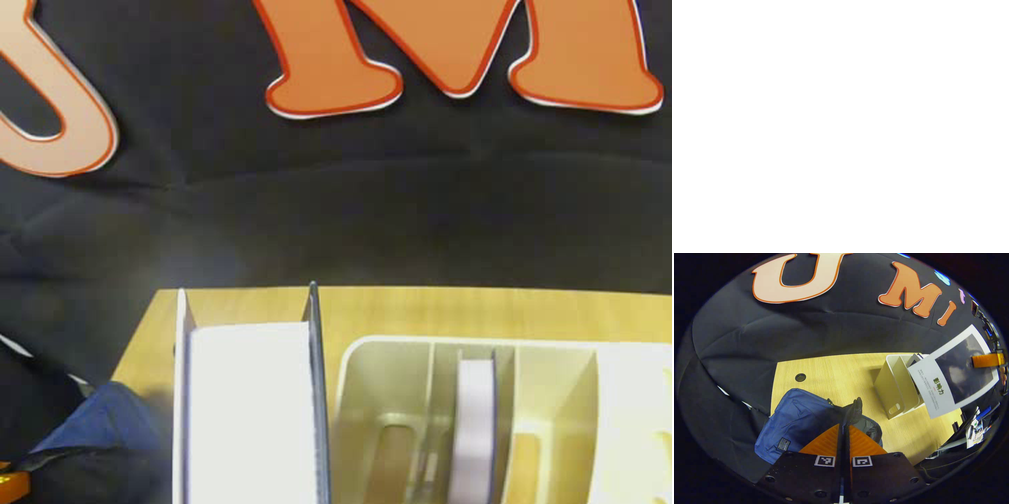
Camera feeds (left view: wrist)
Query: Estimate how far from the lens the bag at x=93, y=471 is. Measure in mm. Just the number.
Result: 299
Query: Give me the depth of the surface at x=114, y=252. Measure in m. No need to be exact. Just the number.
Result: 0.65
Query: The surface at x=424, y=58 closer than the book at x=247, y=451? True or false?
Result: False.
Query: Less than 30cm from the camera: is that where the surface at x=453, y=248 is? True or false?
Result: False.
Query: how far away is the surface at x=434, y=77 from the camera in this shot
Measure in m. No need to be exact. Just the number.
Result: 0.36
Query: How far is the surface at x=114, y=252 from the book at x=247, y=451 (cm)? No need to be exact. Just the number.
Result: 66
